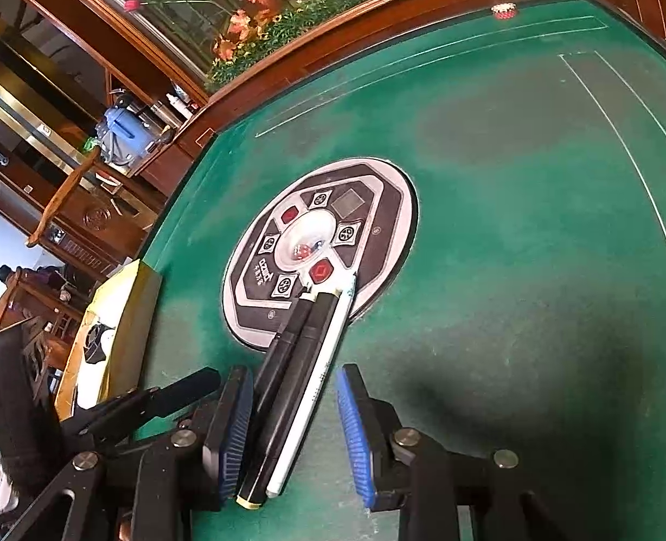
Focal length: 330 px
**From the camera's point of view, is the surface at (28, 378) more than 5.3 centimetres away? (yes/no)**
yes

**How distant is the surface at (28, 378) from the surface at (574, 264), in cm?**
26.4 centimetres

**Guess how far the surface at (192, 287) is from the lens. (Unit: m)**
Close to 0.352 metres.

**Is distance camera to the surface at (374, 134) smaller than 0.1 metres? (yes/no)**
no

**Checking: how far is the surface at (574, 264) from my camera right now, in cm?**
The camera is 14.4 centimetres from the surface at (574, 264).

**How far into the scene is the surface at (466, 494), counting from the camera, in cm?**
It's roughly 6.4 centimetres from the lens.

